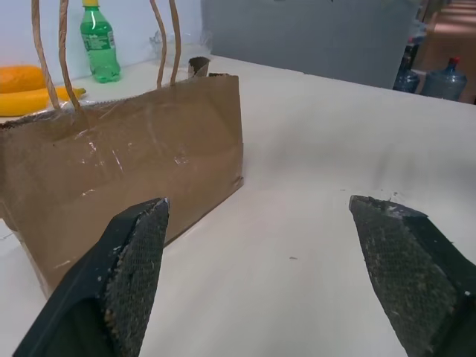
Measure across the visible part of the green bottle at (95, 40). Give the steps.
Physical size ≈ 5.7 cm
Edge pixels: (84, 43), (113, 37)
Size in pixels = √((113 − 84)² + (43 − 37)²) = 30 px
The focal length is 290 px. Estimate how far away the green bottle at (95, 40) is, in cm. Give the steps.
Depth = focal length × physical size / size in pixels = 290 × 5.7 / 30 = 55.1 cm
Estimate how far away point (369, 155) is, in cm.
38.7
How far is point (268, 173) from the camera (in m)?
0.351
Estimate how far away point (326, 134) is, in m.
0.436
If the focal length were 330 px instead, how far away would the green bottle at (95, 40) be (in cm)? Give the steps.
Depth = focal length × physical size / size in pixels = 330 × 5.7 / 30 = 62.7 cm
